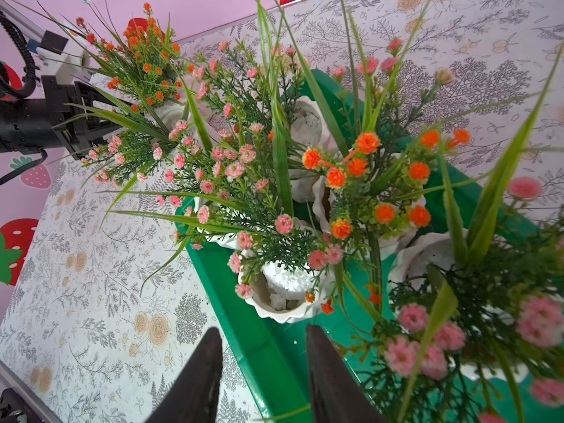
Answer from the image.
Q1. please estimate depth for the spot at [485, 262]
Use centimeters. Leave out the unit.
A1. 13.2

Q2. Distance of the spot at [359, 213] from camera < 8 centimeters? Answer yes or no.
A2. No

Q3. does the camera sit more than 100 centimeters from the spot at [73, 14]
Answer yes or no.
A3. No

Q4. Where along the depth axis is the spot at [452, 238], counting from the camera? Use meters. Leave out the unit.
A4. 0.141

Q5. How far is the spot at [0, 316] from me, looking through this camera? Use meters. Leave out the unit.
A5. 0.557

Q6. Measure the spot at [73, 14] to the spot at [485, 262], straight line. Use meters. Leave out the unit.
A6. 0.850

